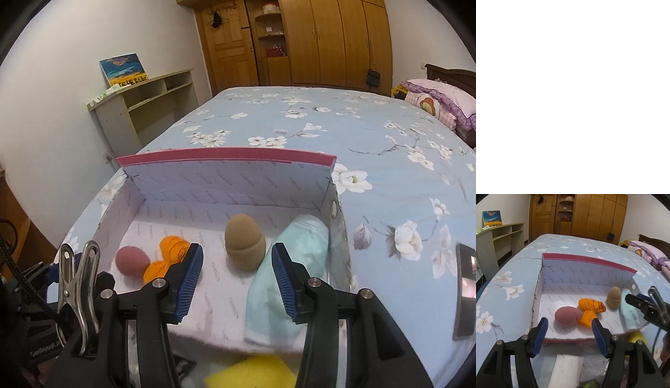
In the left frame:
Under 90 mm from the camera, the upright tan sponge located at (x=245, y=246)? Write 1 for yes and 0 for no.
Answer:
0
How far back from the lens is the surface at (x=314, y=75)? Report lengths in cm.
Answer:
The surface at (x=314, y=75) is at a depth of 196.0 cm.
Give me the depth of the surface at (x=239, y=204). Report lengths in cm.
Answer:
The estimated depth of the surface at (x=239, y=204) from the camera is 24.1 cm.
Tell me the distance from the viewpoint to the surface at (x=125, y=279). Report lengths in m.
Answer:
From the viewpoint of this photo, the surface at (x=125, y=279) is 0.189 m away.
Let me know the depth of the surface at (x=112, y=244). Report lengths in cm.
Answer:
The distance between the lens and the surface at (x=112, y=244) is 21.3 cm.
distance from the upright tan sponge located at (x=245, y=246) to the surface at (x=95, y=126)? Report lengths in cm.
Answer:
The distance from the upright tan sponge located at (x=245, y=246) to the surface at (x=95, y=126) is 155.9 cm.
